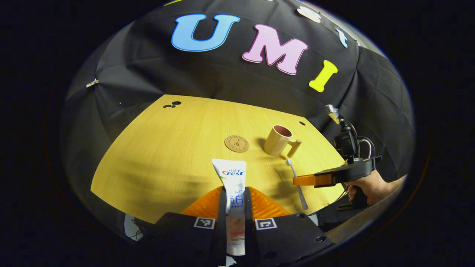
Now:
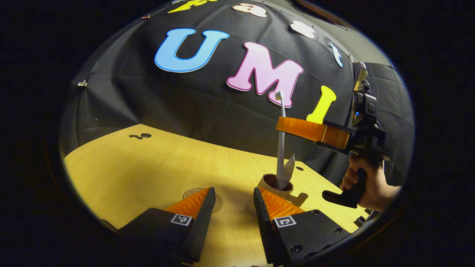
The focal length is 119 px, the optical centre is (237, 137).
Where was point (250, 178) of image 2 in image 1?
[265, 128]
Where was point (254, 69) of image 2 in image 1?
[264, 46]
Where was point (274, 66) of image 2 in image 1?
[281, 44]
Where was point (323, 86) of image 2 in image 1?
[325, 61]
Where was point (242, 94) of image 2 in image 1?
[255, 65]
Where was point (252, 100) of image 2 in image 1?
[263, 69]
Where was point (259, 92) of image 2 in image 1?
[269, 63]
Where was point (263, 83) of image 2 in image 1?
[272, 56]
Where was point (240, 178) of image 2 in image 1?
[258, 129]
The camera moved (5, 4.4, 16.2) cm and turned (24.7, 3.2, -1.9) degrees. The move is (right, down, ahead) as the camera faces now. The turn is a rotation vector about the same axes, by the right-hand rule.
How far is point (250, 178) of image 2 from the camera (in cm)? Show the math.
Same point in image 1: (265, 128)
Lens distortion: too large to triangulate
Estimated depth ≈ 38.0 cm
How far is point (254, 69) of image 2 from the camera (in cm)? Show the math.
Same point in image 1: (264, 46)
Lens distortion: too large to triangulate
Estimated depth ≈ 47.0 cm
